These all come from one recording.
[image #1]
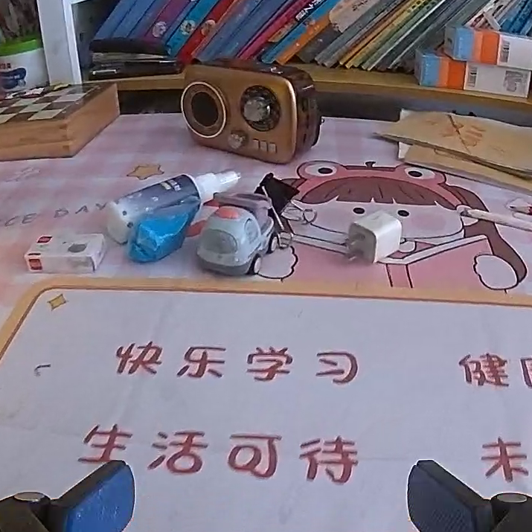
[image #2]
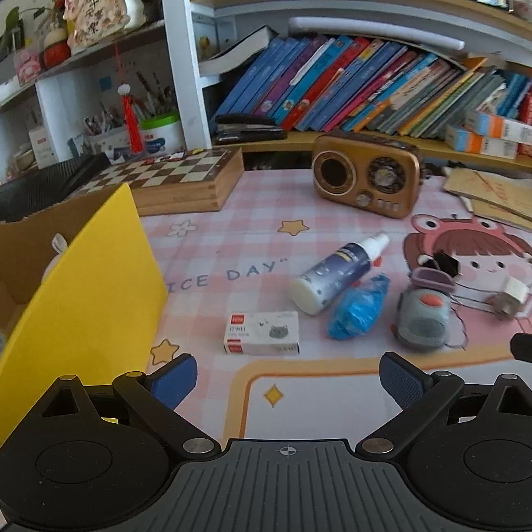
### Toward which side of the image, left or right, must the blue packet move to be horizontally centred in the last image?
Left.

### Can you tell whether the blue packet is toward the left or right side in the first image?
Left.

